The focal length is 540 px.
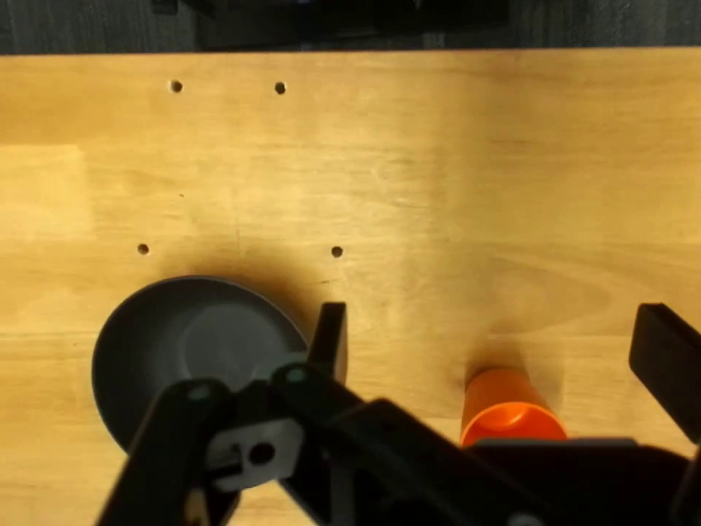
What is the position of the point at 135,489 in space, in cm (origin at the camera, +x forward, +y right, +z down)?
(8.5, -3.3, 3.5)

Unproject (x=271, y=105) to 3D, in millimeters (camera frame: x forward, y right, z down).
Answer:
(415, -60, -120)

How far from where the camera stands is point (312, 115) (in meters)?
0.41

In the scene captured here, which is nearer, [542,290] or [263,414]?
[263,414]

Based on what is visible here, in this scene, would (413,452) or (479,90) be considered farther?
(479,90)

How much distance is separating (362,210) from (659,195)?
0.23m

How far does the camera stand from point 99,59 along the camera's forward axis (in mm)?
427

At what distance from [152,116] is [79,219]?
0.348 ft

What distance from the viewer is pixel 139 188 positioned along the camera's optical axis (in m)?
0.44

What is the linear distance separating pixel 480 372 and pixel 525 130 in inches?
7.71

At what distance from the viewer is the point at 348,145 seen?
0.41 metres

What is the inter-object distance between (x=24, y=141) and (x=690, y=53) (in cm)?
51.0

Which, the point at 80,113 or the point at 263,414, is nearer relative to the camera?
the point at 263,414

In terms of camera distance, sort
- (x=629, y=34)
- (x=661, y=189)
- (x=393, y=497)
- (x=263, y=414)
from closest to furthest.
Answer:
(x=393, y=497) < (x=263, y=414) < (x=661, y=189) < (x=629, y=34)

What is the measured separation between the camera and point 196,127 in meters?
0.43

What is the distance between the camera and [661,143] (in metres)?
0.38

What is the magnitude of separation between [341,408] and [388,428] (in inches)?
0.52

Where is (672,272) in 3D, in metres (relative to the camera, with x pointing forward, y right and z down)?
(0.397, 0.249, 0.008)

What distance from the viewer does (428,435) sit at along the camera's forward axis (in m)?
0.09

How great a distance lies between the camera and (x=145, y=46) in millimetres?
1243

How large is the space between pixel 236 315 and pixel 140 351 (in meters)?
0.08

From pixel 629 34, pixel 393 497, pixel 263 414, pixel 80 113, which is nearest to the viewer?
pixel 393 497

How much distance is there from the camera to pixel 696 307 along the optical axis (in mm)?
399
